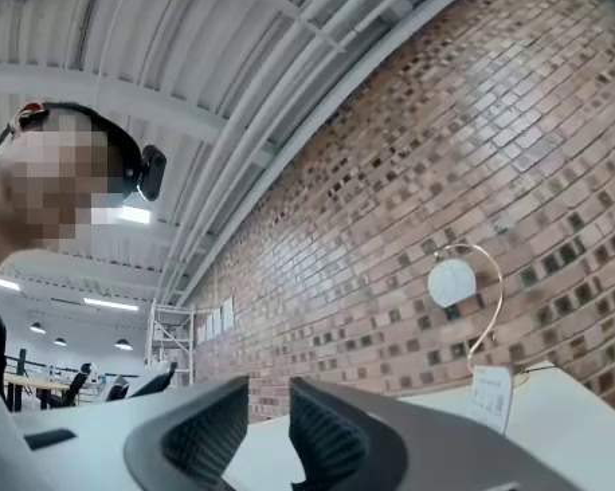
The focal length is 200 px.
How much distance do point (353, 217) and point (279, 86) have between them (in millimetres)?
1048

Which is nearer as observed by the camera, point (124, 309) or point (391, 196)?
point (391, 196)

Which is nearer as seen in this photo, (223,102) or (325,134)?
(325,134)

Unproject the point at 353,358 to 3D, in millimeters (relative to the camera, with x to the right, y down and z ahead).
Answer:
(207, 465, 769)

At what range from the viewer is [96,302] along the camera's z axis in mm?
2554

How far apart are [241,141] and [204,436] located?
1.768 meters

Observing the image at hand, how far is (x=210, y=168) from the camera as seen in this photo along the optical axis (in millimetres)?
1636

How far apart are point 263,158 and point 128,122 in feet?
4.475

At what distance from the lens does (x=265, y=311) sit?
4.316ft

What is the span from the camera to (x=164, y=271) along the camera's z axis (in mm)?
2709

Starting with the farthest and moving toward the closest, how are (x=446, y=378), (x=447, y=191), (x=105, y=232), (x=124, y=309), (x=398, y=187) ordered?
1. (x=124, y=309)
2. (x=105, y=232)
3. (x=398, y=187)
4. (x=447, y=191)
5. (x=446, y=378)

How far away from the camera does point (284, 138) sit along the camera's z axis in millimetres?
2002

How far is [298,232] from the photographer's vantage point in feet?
4.179

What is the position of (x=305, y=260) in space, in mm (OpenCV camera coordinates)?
(-10, 88, 1164)

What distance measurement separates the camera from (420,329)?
2.082ft

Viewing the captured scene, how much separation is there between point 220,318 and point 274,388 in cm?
108.7

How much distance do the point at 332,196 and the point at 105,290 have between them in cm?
468.7

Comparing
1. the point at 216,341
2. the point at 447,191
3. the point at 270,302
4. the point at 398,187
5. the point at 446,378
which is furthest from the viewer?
the point at 216,341

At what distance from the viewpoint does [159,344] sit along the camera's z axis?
2.105 metres

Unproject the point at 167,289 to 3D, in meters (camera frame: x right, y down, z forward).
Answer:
(-2.613, 0.767, 3.170)

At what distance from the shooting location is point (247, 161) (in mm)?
1658

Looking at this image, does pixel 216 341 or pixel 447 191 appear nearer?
pixel 447 191

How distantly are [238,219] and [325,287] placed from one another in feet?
4.860
